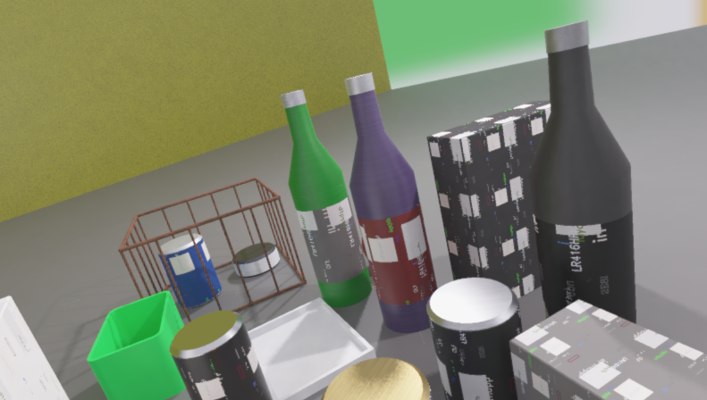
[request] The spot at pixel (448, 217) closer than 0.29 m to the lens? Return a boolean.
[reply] false
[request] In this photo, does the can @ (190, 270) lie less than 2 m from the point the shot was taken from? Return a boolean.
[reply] true
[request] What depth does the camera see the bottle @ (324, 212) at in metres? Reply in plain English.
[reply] Estimated at 0.542 m.
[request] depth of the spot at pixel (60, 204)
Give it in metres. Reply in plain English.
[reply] It's about 2.376 m away.
